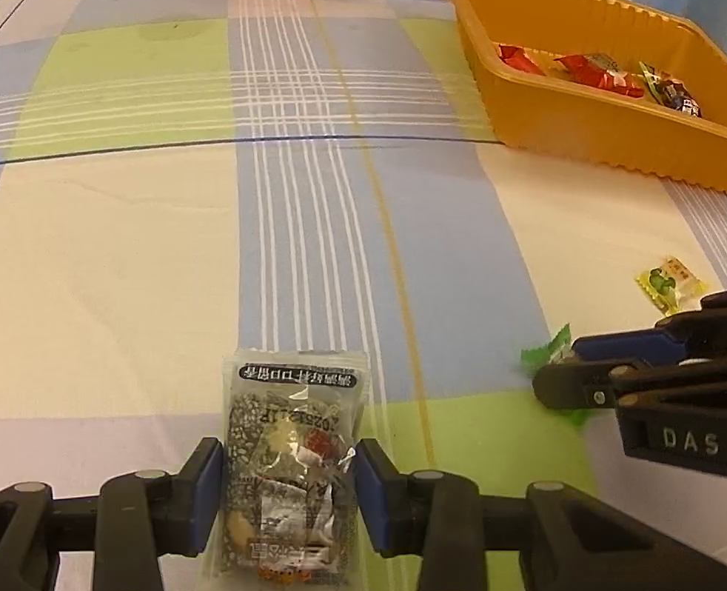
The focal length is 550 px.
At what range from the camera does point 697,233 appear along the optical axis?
0.331m

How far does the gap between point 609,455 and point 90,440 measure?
0.734 feet

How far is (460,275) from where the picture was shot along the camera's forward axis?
0.277 meters

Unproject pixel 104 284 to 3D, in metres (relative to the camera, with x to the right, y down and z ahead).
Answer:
(-0.123, -0.006, 0.244)

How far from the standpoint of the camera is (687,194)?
0.357 meters

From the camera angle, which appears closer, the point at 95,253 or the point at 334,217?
the point at 95,253

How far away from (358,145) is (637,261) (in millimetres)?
182

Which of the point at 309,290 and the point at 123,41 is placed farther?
the point at 123,41

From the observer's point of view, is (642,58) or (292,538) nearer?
(292,538)

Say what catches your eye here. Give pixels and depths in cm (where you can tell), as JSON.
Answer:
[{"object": "clear nut-mix packet", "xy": [295, 463]}, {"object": "tray", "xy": [483, 41], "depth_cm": 29.7}]

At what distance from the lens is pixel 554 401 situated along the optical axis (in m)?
0.226

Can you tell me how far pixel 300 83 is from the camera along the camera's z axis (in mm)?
364

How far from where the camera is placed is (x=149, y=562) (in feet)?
0.218

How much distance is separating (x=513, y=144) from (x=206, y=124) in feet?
0.642

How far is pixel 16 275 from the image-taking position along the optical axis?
0.785 ft

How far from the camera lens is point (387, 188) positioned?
309mm

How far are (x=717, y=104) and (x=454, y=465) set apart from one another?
40.8cm

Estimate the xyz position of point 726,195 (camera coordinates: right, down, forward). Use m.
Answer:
(0.294, -0.081, 0.369)
